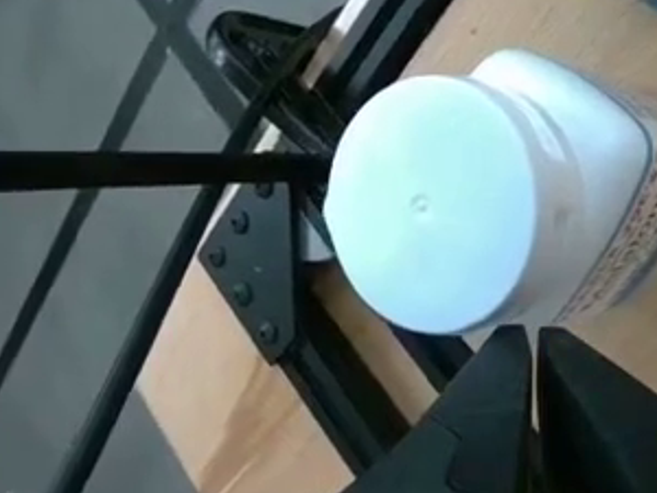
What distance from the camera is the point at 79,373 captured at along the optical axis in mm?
2012

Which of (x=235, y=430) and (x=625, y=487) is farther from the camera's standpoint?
(x=235, y=430)

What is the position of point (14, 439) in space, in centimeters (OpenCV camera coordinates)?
(-89.9, 56.4, 229.7)

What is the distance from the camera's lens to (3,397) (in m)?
2.315

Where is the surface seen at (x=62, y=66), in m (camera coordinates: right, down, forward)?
(-0.652, -0.452, 1.925)

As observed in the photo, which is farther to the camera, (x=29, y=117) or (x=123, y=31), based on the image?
(x=29, y=117)

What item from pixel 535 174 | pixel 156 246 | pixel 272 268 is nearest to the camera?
pixel 535 174

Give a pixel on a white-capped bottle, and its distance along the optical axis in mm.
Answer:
[485, 207], 96 mm

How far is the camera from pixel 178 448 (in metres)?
0.373

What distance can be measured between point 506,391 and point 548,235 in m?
0.027

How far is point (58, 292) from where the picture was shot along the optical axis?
6.719 feet

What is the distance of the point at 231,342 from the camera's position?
0.338m

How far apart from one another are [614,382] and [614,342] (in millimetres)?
99

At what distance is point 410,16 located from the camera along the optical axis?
0.765 feet

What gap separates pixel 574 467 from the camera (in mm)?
77

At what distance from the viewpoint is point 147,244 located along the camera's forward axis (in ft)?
5.757

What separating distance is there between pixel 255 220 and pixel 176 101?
1.413 m

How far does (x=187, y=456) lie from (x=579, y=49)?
0.284 m
